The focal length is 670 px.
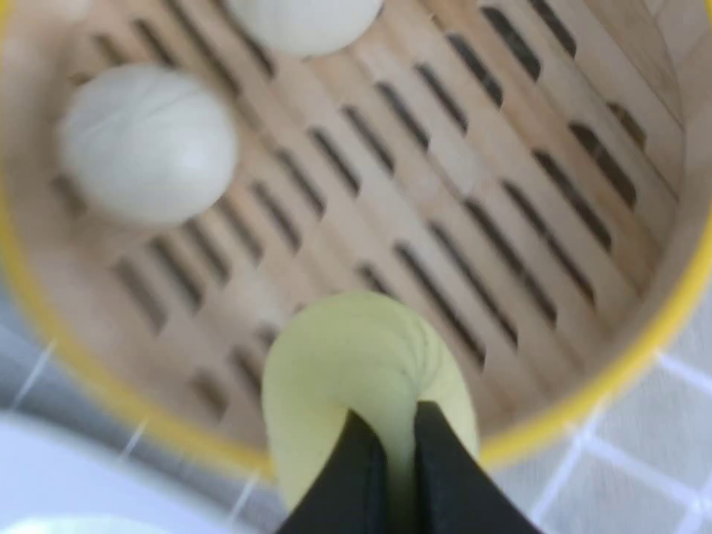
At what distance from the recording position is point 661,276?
0.708 feet

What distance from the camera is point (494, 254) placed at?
0.232m

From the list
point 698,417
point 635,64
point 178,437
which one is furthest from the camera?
point 698,417

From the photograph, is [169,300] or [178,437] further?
[169,300]

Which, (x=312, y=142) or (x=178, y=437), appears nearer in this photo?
(x=178, y=437)

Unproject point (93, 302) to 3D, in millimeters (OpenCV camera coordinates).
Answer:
(-86, 12, 223)

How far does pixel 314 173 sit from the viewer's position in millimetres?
236

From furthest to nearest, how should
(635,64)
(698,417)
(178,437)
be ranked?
(698,417), (635,64), (178,437)

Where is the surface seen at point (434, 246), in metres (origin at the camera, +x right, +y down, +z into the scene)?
(0.027, -0.007, 0.234)

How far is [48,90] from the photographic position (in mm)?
231

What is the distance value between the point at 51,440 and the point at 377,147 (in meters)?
0.172

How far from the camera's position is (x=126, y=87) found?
0.689ft

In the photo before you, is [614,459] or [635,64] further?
[614,459]

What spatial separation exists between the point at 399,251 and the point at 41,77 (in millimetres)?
133

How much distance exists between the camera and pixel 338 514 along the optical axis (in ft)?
0.263

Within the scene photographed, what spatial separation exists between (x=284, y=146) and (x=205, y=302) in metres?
0.061

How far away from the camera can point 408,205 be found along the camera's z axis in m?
0.234

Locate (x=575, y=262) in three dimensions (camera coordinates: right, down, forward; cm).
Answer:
(7.5, -0.2, 22.9)

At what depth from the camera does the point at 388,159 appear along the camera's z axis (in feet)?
0.776

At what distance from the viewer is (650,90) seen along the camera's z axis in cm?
22.3

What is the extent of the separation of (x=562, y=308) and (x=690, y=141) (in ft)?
0.220

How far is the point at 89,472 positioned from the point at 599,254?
8.00 inches

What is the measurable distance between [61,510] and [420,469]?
0.215 metres
